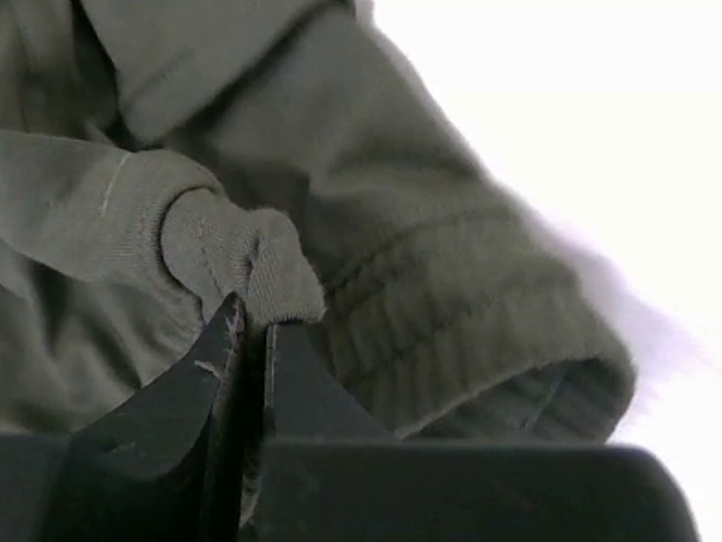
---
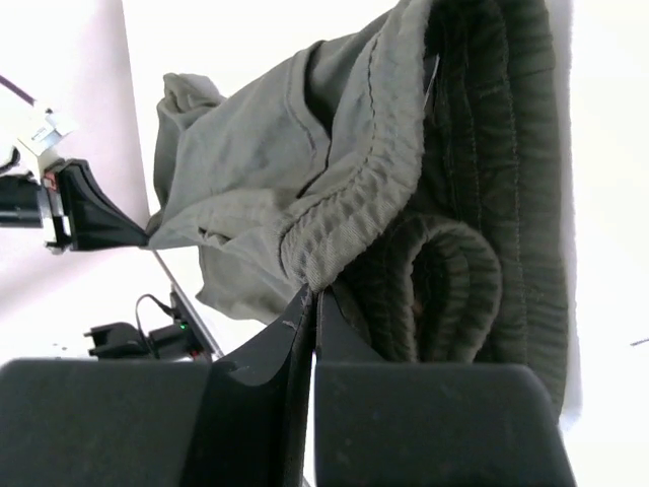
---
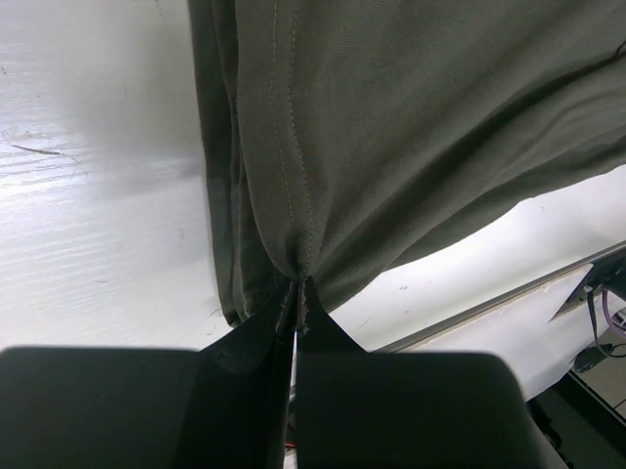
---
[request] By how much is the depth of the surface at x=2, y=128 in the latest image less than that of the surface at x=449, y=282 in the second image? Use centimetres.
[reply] 4.4 cm
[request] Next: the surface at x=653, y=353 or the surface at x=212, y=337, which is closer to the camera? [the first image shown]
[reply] The surface at x=212, y=337
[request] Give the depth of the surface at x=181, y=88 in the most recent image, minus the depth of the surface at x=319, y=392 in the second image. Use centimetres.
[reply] 11.3 cm
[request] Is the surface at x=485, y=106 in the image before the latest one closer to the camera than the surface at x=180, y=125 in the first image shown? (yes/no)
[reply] Yes
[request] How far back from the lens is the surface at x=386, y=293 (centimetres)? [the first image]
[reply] 18.5 cm
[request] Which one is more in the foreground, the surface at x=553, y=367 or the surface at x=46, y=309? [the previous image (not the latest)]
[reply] The surface at x=553, y=367
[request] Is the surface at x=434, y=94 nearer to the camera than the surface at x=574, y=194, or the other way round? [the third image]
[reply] The surface at x=434, y=94
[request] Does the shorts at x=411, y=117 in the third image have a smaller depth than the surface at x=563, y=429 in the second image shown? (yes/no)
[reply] No
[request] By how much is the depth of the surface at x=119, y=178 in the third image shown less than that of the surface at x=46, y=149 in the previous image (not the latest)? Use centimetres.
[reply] 25.6 cm
